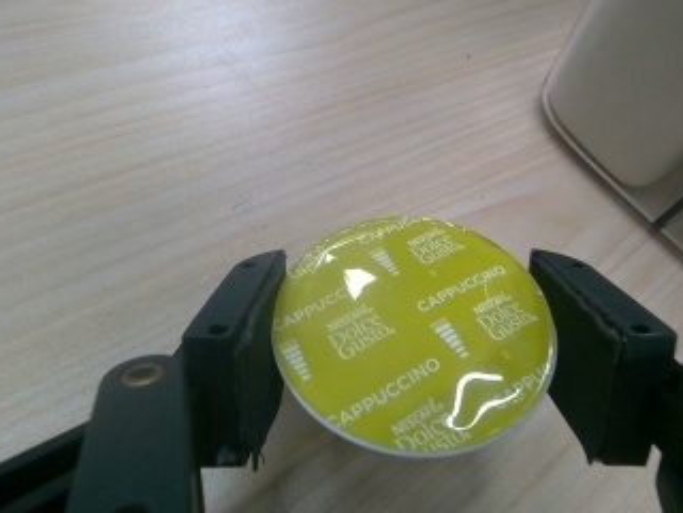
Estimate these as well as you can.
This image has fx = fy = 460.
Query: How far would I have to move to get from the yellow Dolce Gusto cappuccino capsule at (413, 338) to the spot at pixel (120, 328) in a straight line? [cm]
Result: 8.5 cm
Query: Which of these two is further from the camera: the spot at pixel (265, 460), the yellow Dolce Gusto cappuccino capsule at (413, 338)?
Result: The spot at pixel (265, 460), by depth.
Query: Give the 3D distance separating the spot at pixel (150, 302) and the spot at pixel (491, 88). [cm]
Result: Looks like 16.0 cm.
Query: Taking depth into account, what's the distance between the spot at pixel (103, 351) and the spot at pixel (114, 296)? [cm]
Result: ~1.6 cm
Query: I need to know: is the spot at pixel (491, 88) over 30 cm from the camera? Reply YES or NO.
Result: NO
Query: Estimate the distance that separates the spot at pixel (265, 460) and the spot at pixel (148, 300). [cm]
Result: Approximately 5.3 cm.
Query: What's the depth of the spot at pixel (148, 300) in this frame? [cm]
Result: The spot at pixel (148, 300) sits about 12.8 cm away.
